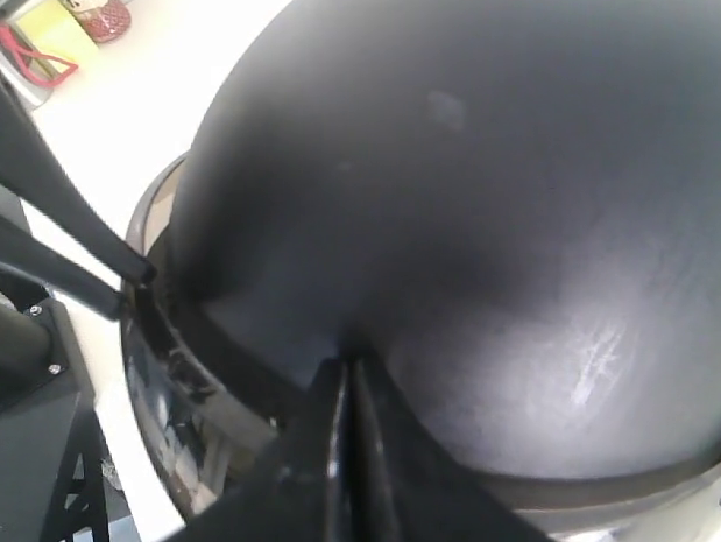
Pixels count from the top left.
Q: I wonder if the point at column 299, row 346 is further away from the camera than the point at column 409, row 471.
Options: Yes | No
A: Yes
Q: From where this photo was taken, how far away is the point at column 372, row 283?
Options: 117 millimetres | 65 millimetres | 382 millimetres | 212 millimetres
A: 117 millimetres
Q: Give me the direct distance from the point at column 299, row 346 to the point at column 486, row 441.
Options: 177 millimetres | 69 millimetres | 43 millimetres | 111 millimetres
A: 43 millimetres
Q: Please report the distance between the lens and the point at column 282, row 324.
Options: 173 millimetres | 123 millimetres
A: 123 millimetres
Q: Find the distance between the point at column 587, row 322 and the point at column 282, row 324.
Options: 30 millimetres | 63 millimetres
A: 63 millimetres
Q: How far is the point at column 507, row 247 located from the point at column 409, row 471?
Options: 87 millimetres | 22 millimetres | 34 millimetres | 55 millimetres
A: 55 millimetres
Q: Depth estimate for the point at column 587, row 322, please.
Options: 118 millimetres | 248 millimetres | 525 millimetres
A: 118 millimetres
Q: Give me the range from the camera to the point at column 507, row 247.
Options: 64 millimetres | 116 millimetres
A: 116 millimetres
